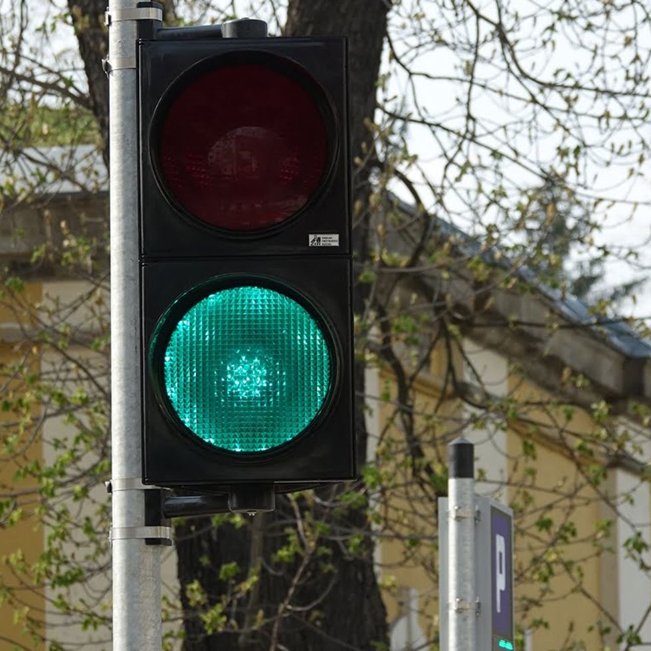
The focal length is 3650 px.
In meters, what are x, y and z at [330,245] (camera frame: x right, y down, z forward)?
(0.01, -0.15, 6.62)

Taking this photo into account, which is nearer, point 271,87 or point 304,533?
point 271,87

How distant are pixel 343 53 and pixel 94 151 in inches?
554

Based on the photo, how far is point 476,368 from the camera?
28347 mm

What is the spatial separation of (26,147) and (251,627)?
449 centimetres

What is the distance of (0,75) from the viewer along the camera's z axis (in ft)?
68.3

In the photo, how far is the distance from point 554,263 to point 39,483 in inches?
133

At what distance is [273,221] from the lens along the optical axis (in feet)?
21.8

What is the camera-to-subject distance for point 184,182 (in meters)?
6.69

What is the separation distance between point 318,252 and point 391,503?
14.5m

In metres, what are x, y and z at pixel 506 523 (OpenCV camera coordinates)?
(0.53, 0.58, 10.64)

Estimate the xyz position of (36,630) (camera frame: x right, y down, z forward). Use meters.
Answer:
(-1.63, 1.72, 20.54)

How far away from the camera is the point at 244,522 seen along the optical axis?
18.5 metres

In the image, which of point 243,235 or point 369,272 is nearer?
point 243,235

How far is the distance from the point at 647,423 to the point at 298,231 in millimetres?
15370

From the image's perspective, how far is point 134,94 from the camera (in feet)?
23.1

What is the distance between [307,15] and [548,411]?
3.00 meters

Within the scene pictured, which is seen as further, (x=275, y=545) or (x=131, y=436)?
(x=275, y=545)

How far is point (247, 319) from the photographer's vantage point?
6.57 metres

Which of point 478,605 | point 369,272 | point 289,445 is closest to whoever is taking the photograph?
point 289,445

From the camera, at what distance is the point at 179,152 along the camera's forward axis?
670 cm

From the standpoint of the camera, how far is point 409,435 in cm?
2063

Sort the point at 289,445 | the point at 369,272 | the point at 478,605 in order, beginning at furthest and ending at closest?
the point at 369,272
the point at 478,605
the point at 289,445
